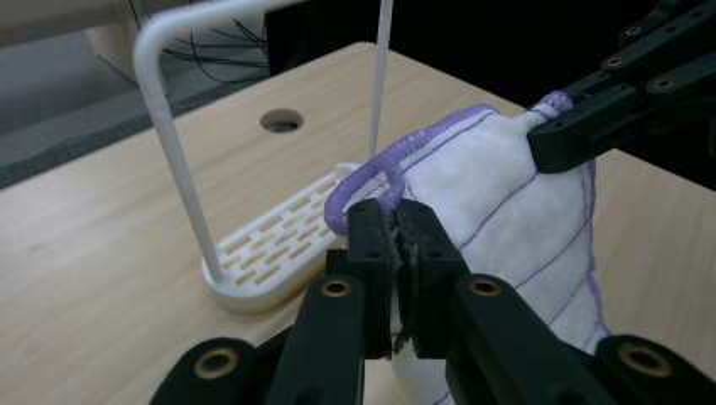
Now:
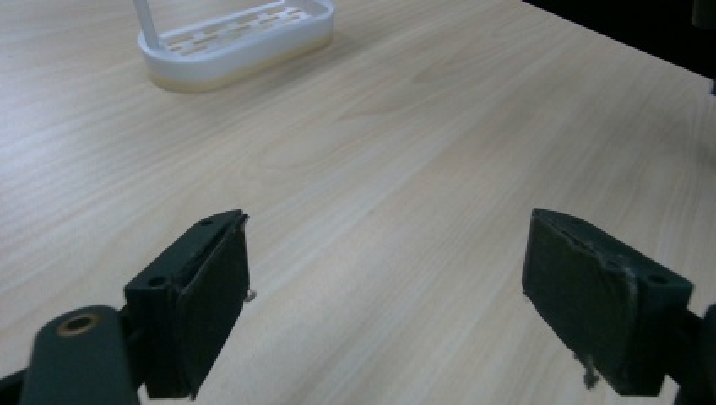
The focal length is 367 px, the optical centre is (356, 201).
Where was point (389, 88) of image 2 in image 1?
hidden
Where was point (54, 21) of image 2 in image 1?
[117, 221]
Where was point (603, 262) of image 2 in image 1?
on the gripper
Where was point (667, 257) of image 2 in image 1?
out of view
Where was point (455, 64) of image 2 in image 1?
hidden
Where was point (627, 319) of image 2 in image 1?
on the gripper
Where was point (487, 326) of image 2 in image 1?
out of view
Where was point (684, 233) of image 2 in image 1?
out of view
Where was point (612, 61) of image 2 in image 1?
[663, 200]
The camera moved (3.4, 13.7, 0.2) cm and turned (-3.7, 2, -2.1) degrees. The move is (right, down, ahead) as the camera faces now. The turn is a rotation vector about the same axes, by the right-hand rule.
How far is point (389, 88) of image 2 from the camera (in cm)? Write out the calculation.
In image 1: hidden, so can't triangulate
Estimated depth ≈ 30.0 cm
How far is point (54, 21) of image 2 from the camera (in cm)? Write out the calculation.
In image 1: (117, 221)
Lens distortion: small
Without the rotation = (117, 221) rotated by (3.7, -2, 2.1) degrees = (98, 188)
Disparity in y = 188 - 21 = 167 px
Pixels from centre = 188 - 201 = -13 px
Depth = (focal length × move down - pixels from centre × move ahead) / disparity = (367 × 13.7 - (-13) × 0.2) / 167 = (5027.9 - (-2.6)) / 167 = 5030.5 / 167 = 30.1 cm
